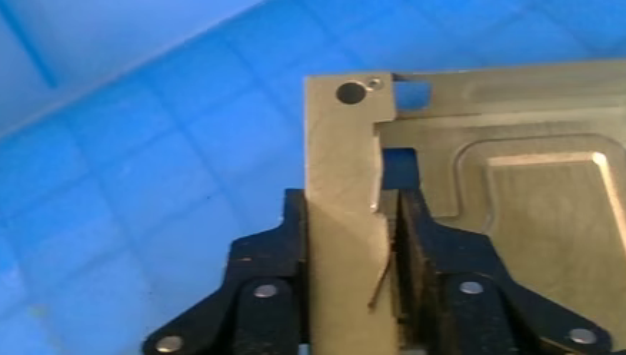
From where this photo was taken, how far away is the blue bin at column 47, row 3?
Relative to the camera, the blue bin at column 47, row 3 sits at a depth of 240mm.
Work out how far the spot at pixel column 349, row 22 is from the camera's viewpoint.
In camera coordinates, the spot at pixel column 349, row 22 has a depth of 287mm.
How far into the scene is the spot at pixel column 340, row 193, counting from the camera?
The spot at pixel column 340, row 193 sits 163mm from the camera.
Estimate how far from the lens the spot at pixel column 475, row 30 is.
The distance between the camera and the spot at pixel column 475, row 30 comes out to 276mm.
If you stretched a string from the spot at pixel column 478, row 268 straight to the blue bin at column 47, row 3, how long would it be?
In the real scene, the spot at pixel column 478, row 268 and the blue bin at column 47, row 3 are separated by 196mm, point to point.
